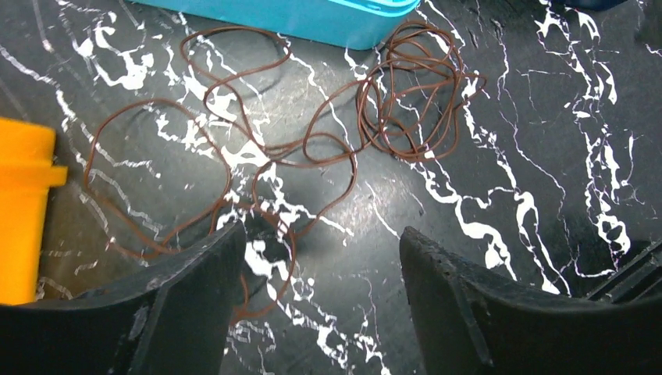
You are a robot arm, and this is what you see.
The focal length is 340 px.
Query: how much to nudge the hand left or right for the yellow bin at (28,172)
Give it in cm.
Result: 14.0 to the left
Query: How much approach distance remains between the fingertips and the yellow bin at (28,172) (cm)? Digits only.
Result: 2.7
